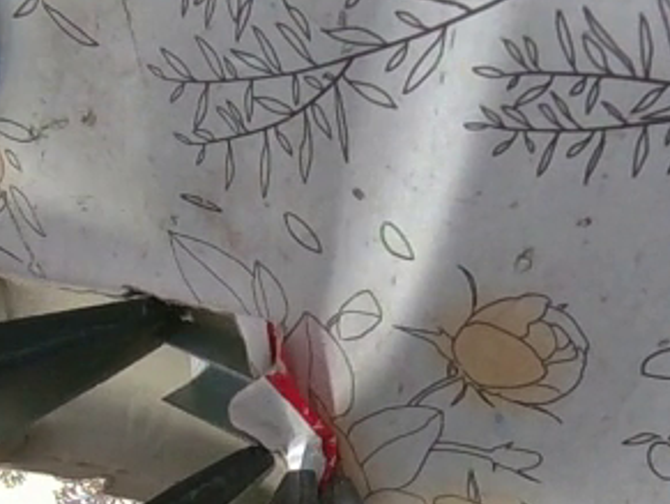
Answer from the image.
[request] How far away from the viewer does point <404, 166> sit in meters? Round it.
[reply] approx. 0.12 meters
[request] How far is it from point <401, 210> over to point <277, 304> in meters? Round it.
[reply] approx. 0.03 meters
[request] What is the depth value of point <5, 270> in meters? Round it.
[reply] approx. 0.18 meters
